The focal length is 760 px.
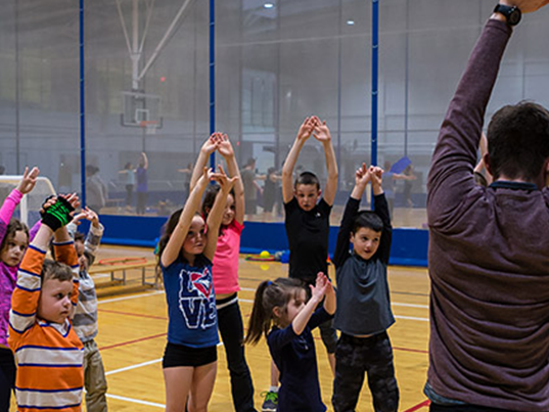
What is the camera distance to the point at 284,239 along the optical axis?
40.4 ft

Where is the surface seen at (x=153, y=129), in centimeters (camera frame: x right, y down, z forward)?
(-230, -146, 1454)

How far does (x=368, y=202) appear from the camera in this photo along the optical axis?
1206 cm

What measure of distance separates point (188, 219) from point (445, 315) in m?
1.89

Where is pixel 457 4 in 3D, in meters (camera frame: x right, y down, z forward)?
(2.85, -3.14, 11.97)

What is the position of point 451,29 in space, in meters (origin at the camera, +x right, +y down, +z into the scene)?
(2.78, -2.78, 12.08)

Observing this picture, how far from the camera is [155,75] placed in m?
14.4

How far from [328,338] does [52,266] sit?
212cm

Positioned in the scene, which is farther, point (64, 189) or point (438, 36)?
point (64, 189)

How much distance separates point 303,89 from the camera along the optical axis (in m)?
13.4

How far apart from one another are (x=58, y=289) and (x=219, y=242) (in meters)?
1.46

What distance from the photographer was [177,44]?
1408cm

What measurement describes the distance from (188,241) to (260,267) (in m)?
7.63

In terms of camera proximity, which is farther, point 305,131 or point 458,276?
point 305,131

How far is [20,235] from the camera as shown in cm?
376

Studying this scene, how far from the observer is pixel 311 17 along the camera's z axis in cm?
1324

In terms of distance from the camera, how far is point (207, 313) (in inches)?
138

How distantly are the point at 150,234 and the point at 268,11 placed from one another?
14.8ft

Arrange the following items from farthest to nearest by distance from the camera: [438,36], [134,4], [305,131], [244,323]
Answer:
[134,4], [438,36], [244,323], [305,131]

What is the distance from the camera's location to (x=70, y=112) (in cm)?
1572

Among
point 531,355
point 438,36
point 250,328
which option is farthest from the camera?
point 438,36

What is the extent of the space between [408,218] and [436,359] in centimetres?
1034

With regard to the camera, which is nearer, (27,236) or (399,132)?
(27,236)
